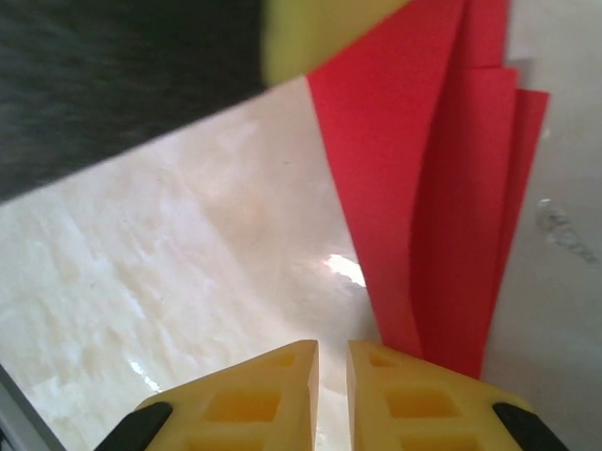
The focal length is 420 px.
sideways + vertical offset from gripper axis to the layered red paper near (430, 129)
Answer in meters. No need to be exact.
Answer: The gripper should go 0.02m to the right and 0.05m up.
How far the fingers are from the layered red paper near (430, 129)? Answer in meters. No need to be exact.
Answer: The gap is 0.05m.
